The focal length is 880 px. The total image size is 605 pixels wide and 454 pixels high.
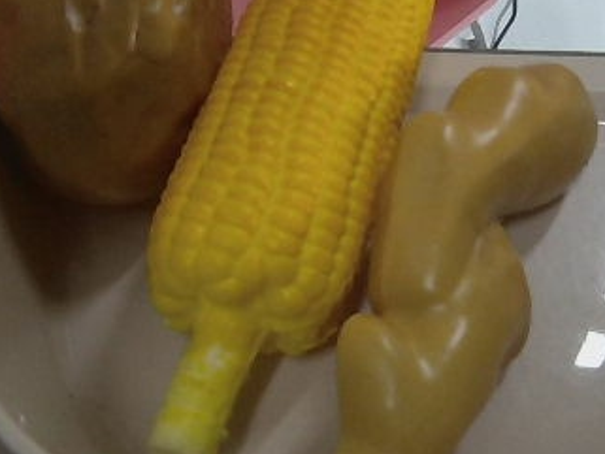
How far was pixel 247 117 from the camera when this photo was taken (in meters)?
0.18

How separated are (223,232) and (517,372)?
0.272 ft

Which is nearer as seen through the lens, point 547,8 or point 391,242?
point 391,242

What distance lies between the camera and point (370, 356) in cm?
16.8

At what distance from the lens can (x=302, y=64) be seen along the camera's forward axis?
0.18m

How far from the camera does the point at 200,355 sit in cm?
18.0

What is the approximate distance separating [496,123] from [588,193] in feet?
0.15

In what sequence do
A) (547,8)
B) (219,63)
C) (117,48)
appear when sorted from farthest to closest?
1. (547,8)
2. (219,63)
3. (117,48)

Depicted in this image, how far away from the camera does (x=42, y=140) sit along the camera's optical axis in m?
0.18

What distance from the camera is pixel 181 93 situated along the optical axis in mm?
184

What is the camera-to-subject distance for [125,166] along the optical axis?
0.19 metres

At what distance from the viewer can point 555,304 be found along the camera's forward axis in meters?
0.21

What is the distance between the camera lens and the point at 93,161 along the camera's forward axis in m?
0.19

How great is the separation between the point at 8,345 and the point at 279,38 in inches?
3.34

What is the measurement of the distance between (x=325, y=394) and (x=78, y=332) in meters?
0.06

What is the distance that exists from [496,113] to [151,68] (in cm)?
7.4

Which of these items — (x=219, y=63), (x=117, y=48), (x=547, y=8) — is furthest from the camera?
(x=547, y=8)

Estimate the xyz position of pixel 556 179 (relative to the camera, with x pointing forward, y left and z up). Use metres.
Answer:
(0.207, -0.062, 0.011)

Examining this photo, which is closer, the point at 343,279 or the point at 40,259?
the point at 343,279

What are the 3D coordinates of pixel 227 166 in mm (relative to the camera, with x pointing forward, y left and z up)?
(176, 15, 12)

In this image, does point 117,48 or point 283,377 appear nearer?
point 117,48

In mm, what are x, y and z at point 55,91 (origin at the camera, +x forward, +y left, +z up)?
(171, 46, 26)

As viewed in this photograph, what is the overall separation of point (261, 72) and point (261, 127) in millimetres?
14
